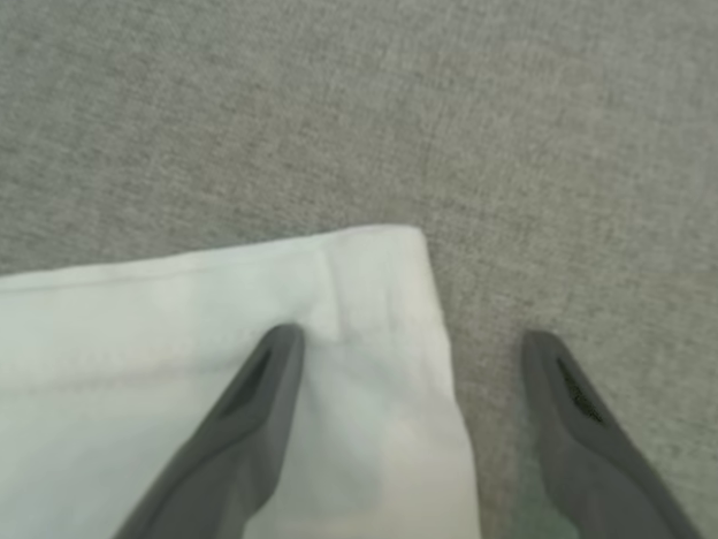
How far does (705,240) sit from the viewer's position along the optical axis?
10.3 centimetres

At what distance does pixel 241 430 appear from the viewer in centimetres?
8.0

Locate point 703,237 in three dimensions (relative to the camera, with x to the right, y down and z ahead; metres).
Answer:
(0.066, -0.006, 0.103)

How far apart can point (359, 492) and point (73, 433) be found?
0.05 meters

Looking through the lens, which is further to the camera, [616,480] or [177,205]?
[177,205]

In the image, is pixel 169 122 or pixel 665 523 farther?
pixel 169 122

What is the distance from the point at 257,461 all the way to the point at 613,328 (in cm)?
6.5

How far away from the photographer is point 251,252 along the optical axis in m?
0.10

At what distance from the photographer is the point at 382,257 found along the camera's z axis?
9.9cm

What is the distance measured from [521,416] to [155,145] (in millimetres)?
80

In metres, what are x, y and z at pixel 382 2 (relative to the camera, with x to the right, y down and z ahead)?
(0.005, -0.052, 0.115)

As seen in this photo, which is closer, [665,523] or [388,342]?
[665,523]

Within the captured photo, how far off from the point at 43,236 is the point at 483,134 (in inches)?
3.14

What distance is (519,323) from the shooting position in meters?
0.10

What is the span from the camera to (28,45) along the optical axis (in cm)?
11.1

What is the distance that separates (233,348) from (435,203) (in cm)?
4.4

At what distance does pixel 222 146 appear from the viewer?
0.11 meters

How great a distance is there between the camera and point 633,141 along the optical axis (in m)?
0.11

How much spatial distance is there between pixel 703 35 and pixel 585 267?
0.200ft

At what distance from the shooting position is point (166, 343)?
0.10 m

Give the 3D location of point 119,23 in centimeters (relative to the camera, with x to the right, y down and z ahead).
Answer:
(-4.4, -4.5, 11.2)
